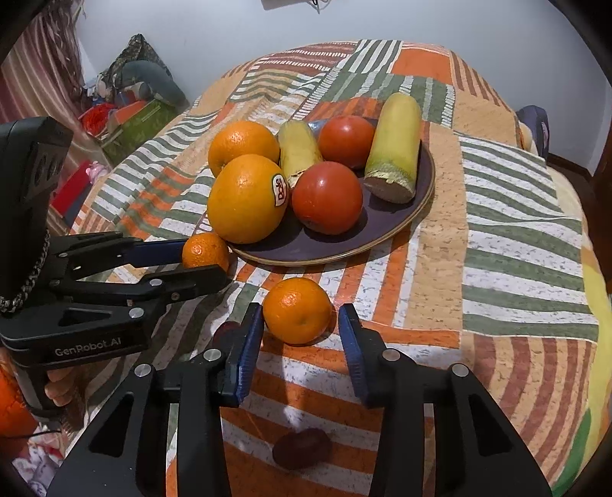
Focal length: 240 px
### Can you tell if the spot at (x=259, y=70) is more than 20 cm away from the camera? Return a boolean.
True

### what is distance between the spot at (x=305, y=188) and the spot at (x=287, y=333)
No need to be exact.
8 cm

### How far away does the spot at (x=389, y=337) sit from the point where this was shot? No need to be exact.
11 cm

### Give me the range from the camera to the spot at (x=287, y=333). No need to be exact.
11 cm

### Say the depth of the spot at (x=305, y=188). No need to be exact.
14 cm

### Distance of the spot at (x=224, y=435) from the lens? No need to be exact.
10 cm

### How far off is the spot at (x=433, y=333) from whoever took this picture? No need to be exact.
10 cm

